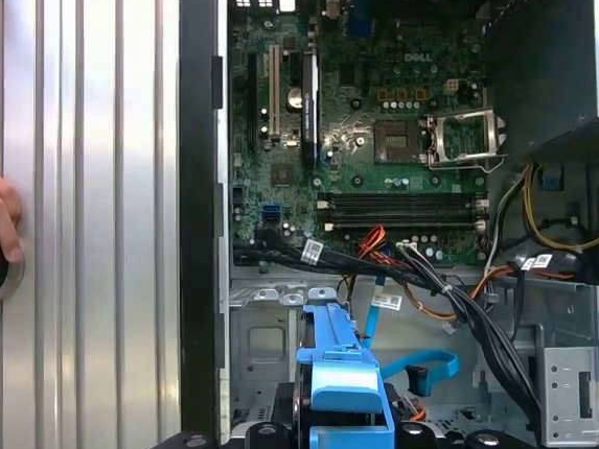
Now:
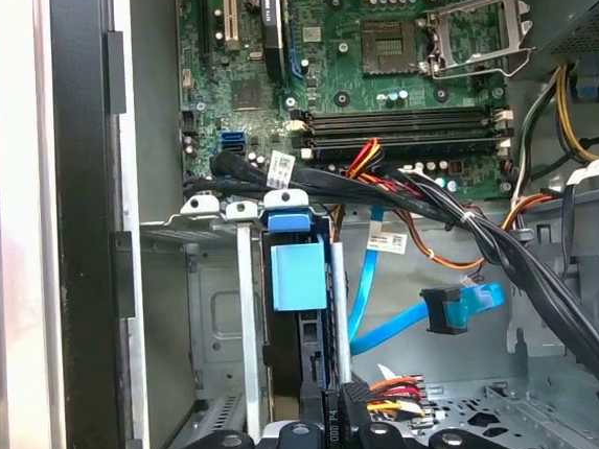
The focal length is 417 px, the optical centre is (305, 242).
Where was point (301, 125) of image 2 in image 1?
[326, 205]
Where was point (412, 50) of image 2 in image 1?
[414, 145]
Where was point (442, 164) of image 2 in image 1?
[433, 238]
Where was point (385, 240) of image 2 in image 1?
[385, 299]
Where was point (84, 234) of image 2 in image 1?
[197, 316]
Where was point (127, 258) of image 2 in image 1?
[221, 330]
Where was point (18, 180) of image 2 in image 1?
[98, 230]
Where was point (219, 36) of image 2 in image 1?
[264, 129]
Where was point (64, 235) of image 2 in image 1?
[184, 316]
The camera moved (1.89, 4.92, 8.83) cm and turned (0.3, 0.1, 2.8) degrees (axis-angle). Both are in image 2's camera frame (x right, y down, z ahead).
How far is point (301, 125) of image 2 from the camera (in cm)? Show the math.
Same point in image 1: (326, 205)
Lens distortion: small
Corrected for the turn = (326, 205) rotated by (-0.3, -0.1, -2.8) degrees = (323, 206)
Parallax in y = 206 - 125 = 81 px
Pixels from centre = 206 - 242 = -36 px
Depth = (focal length * move down - pixels from centre * move ahead) / parallax = (417 * 4.92 - (-36) * 8.83) / 81 = (2051.64 - (-317.88)) / 81 = 2369.52 / 81 = 29.3 cm
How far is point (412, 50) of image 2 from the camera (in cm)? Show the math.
Same point in image 1: (414, 145)
Lens distortion: small
Corrected for the turn = (414, 145) rotated by (-0.3, -0.1, -2.8) degrees = (408, 142)
Parallax in y = 142 - 50 = 92 px
Pixels from centre = 142 - 242 = -100 px
Depth = (focal length * move down - pixels from centre * move ahead) / parallax = (417 * 4.92 - (-100) * 8.83) / 92 = (2051.64 - (-883)) / 92 = 2934.64 / 92 = 31.9 cm
